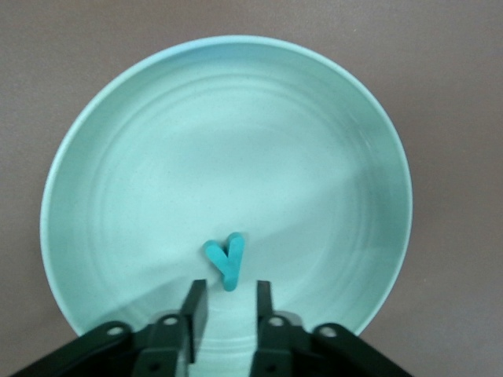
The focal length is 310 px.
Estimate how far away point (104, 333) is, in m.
0.108
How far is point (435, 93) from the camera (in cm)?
20.0
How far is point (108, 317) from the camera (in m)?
0.163
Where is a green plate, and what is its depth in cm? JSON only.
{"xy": [94, 157], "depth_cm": 14.8}
